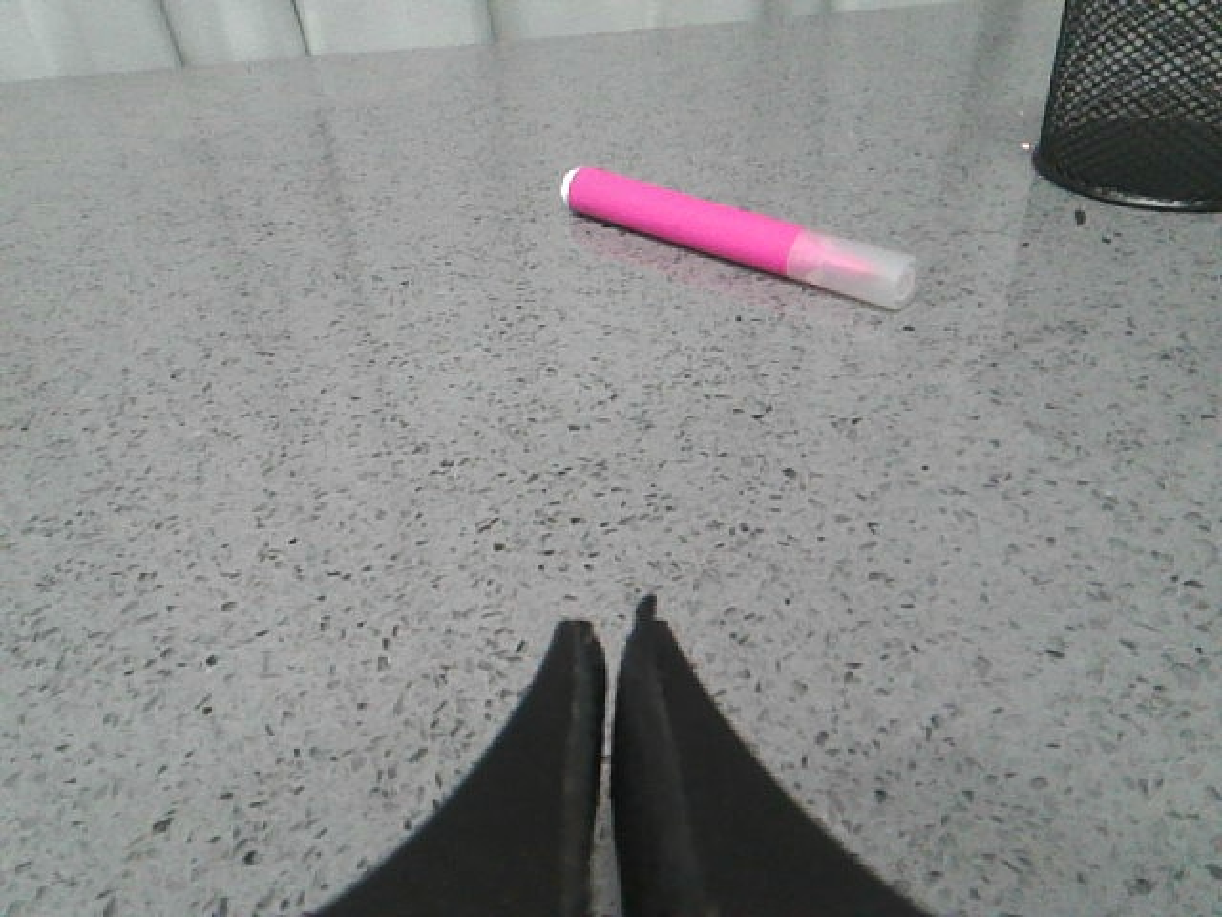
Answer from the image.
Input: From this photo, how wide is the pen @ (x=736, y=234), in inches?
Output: ~0.6 in.
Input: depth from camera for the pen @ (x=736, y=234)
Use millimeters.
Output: ~290 mm.
